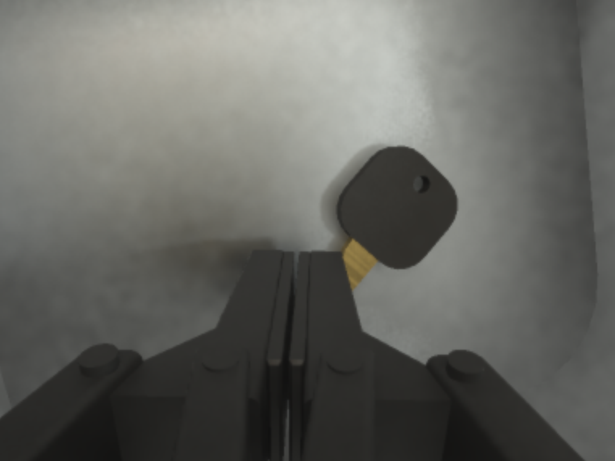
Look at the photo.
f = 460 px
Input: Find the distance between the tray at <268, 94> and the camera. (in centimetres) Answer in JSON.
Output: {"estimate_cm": 9.7}
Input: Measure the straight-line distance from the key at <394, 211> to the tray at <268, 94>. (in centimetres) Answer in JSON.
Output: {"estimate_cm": 3.7}
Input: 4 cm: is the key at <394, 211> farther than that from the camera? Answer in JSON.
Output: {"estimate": true}
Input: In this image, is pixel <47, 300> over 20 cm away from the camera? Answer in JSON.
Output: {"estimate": false}
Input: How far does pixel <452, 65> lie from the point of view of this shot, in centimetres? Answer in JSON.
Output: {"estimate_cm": 10.4}
